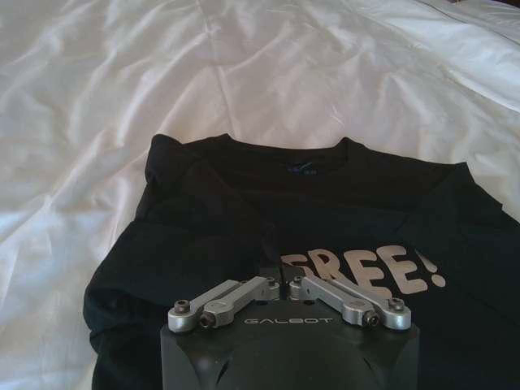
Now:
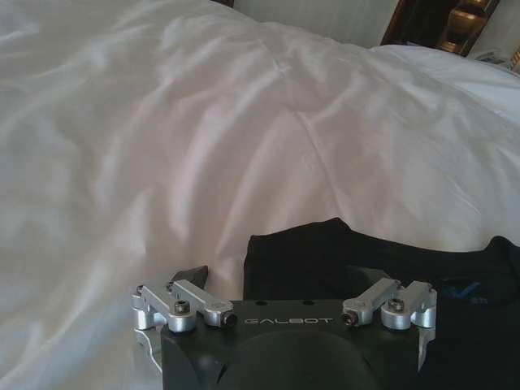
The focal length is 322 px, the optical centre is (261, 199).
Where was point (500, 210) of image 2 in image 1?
[365, 122]
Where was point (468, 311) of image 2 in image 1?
[298, 177]
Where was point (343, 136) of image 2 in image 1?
[250, 81]
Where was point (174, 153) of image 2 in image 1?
[118, 106]
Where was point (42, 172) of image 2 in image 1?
[33, 127]
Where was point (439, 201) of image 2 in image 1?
[315, 119]
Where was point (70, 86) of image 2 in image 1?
[38, 68]
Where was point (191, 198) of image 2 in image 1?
[129, 132]
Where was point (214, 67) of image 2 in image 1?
[152, 36]
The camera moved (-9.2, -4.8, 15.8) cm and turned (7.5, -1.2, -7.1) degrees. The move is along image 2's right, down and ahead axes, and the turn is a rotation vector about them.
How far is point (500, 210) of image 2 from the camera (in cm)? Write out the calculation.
In image 1: (365, 122)
Lens distortion: small
With the camera's turn undone = (365, 122) rotated by (-7.5, 1.2, 7.1) degrees = (376, 179)
Disparity in x = 376 - 500 = -124 px
Pixels from centre = 376 - 261 = 115 px
Depth = (focal length · move right - pixels from centre · move ahead) / disparity = (322 · (-9.2) - 115 · 15.8) / (-124) = (-2962.4 - 1817) / (-124) = -4779.4 / (-124) = 38.5 cm
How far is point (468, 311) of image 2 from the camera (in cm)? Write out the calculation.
In image 1: (298, 177)
Lens distortion: small
With the camera's turn undone = (298, 177) rotated by (-7.5, 1.2, 7.1) degrees = (305, 224)
Disparity in x = 305 - 468 = -163 px
Pixels from centre = 305 - 261 = 44 px
Depth = (focal length · move right - pixels from centre · move ahead) / disparity = (322 · (-9.2) - 44 · 15.8) / (-163) = (-2962.4 - 695.2) / (-163) = -3657.6 / (-163) = 22.4 cm
